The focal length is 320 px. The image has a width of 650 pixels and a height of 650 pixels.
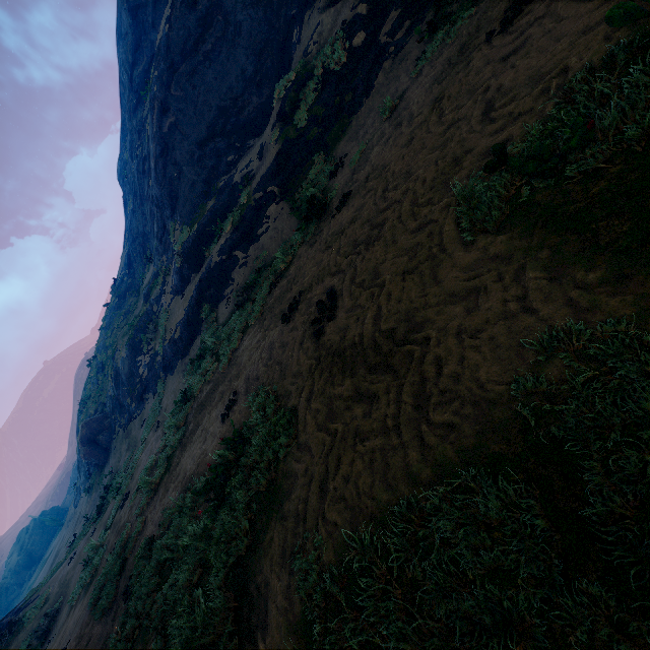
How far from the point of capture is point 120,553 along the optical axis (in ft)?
29.2

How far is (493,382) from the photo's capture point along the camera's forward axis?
7.48 ft

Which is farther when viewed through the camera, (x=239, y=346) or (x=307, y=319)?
(x=239, y=346)

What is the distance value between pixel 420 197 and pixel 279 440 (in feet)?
12.6

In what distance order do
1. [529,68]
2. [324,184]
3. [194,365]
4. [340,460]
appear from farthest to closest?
[194,365]
[324,184]
[529,68]
[340,460]

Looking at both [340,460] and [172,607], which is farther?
[172,607]

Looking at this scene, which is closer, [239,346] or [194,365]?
[239,346]

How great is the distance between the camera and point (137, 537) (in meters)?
8.27

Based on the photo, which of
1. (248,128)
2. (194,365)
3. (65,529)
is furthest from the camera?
(65,529)

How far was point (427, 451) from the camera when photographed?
2.46m

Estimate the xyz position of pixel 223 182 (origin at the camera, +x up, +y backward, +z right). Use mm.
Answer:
(7224, -16453, -5116)

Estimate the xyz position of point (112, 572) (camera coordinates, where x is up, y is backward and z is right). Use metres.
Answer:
(-6.29, -8.27, -5.41)

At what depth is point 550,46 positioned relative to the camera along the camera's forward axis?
3723mm

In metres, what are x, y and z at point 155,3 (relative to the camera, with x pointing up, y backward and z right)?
(25.11, -25.39, -13.21)

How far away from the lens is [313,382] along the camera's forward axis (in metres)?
4.55

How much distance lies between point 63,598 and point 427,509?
62.6 ft

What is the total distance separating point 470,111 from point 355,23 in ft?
28.9

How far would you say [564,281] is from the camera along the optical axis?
222 cm

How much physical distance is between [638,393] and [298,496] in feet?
10.0

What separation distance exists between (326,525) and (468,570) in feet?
4.79

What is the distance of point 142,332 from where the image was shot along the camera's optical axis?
2327cm

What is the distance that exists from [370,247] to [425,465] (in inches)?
140

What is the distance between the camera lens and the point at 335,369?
415 centimetres
